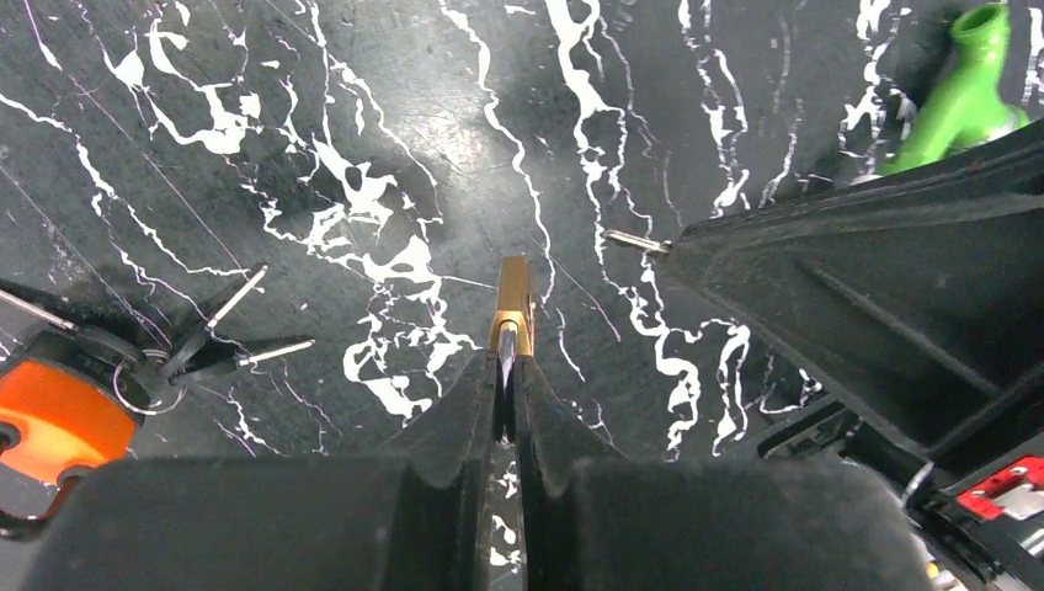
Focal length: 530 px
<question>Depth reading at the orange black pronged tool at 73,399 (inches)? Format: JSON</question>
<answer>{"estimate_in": 6.9}</answer>
